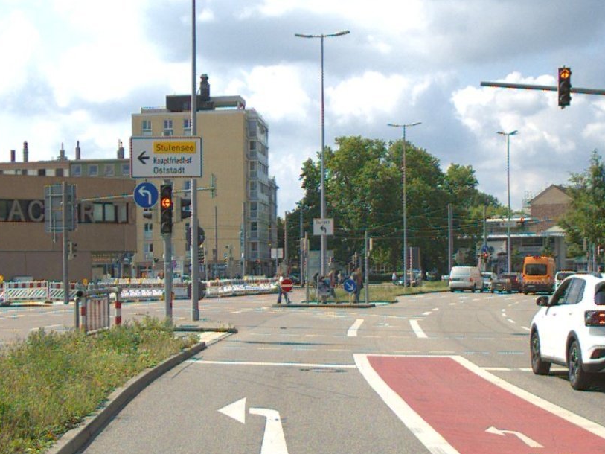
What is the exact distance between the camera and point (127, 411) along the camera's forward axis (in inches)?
505

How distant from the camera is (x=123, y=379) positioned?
47.6ft

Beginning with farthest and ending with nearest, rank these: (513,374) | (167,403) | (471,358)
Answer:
(471,358) → (513,374) → (167,403)

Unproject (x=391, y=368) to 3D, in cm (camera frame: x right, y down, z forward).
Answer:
(146, 221, 1977)

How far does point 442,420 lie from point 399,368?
701cm

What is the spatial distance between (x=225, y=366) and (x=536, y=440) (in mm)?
8930

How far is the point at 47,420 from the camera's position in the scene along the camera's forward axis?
422 inches

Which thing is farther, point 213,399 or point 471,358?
point 471,358

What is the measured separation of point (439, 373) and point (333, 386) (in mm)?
3133

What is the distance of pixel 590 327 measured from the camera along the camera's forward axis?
53.7ft

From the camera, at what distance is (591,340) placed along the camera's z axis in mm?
16246

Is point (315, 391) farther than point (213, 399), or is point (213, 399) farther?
point (315, 391)

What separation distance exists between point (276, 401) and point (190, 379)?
2857mm

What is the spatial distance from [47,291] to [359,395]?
50.1 m

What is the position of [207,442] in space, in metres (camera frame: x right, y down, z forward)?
(-0.86, 1.85, 10.76)

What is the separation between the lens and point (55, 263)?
77.3 metres

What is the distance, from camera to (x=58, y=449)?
940 cm

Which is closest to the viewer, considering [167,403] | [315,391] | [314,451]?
[314,451]

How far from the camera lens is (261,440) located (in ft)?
35.9

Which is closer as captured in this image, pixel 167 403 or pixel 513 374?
pixel 167 403

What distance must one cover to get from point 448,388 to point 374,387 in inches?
39.5

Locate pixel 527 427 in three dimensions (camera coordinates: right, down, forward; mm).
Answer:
(2273, 1942, 12258)

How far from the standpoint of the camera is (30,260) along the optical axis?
249 feet
